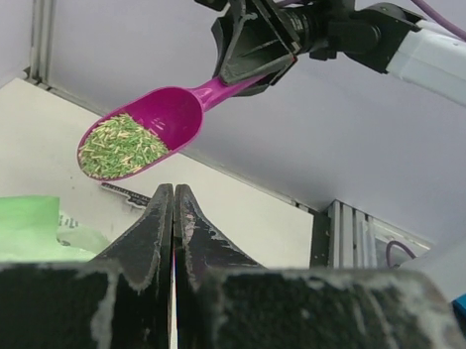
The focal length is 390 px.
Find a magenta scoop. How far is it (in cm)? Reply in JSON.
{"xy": [170, 110], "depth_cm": 35.6}
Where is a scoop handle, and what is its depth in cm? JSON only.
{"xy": [214, 92], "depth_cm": 36.4}
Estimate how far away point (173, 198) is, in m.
0.126
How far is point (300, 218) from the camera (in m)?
0.785
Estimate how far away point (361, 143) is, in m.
0.755
